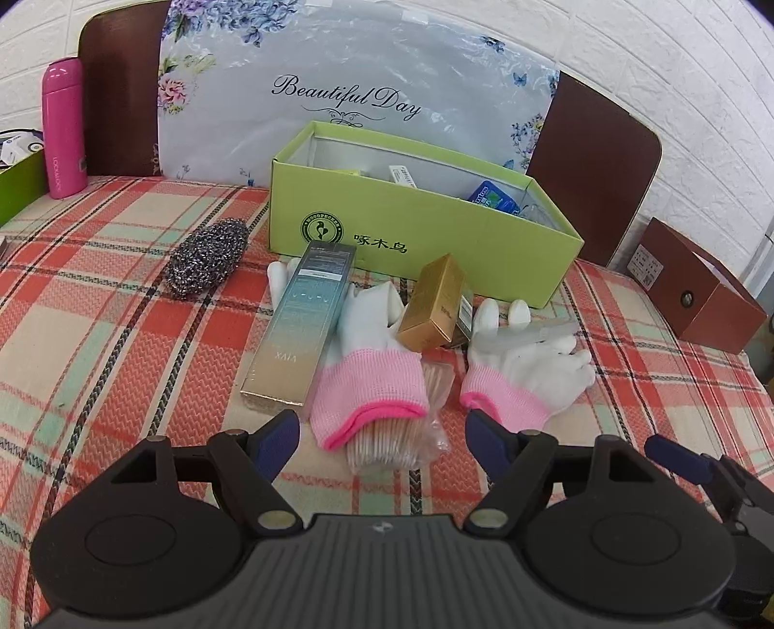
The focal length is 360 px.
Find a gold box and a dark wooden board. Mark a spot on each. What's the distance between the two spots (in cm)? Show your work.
Gold box: at (433, 305), depth: about 24.0 cm
Dark wooden board: at (595, 160), depth: about 39.0 cm
Gap across the image: about 33.5 cm
Depth gap = 39.0 - 24.0 = 15.0 cm
Total distance = sqrt(gap across the image^2 + depth gap^2) = sqrt(33.5^2 + 15.0^2) = 36.7 cm
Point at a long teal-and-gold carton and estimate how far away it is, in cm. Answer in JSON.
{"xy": [305, 324], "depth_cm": 22.3}
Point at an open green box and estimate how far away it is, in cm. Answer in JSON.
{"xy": [426, 242], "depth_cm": 29.6}
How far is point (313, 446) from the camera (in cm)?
19.4
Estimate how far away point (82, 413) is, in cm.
15.9
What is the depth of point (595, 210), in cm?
44.0
